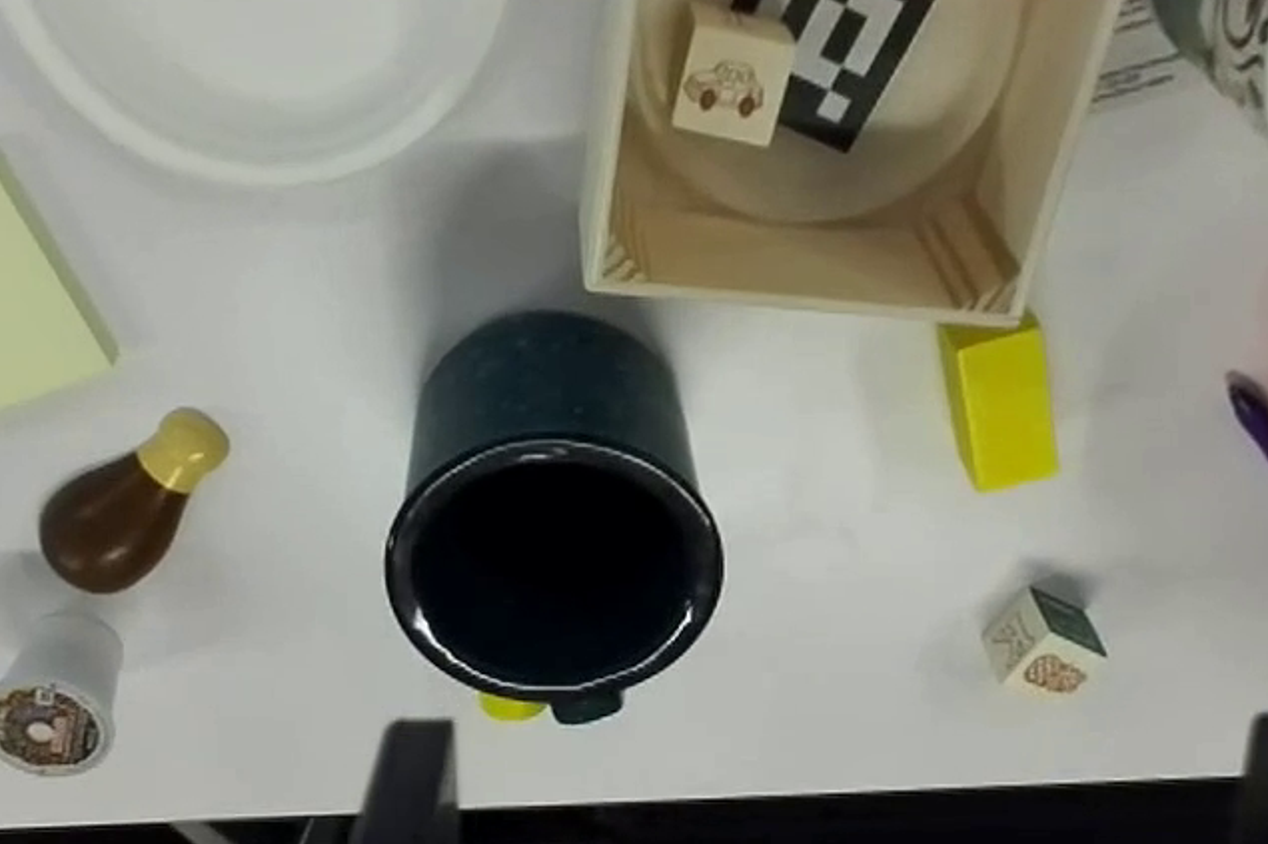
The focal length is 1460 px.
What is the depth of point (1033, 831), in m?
1.576
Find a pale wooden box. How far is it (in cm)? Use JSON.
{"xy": [811, 266], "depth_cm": 45.2}
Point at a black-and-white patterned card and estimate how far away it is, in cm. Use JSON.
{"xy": [849, 32], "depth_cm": 43.5}
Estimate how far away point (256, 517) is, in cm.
54.5
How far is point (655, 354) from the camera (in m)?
0.511
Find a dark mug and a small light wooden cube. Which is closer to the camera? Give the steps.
Dark mug: pixel (552, 523), depth ≈ 50.1 cm
Small light wooden cube: pixel (731, 74), depth ≈ 41.6 cm
Depths: 41.6 < 50.1
Closer: small light wooden cube
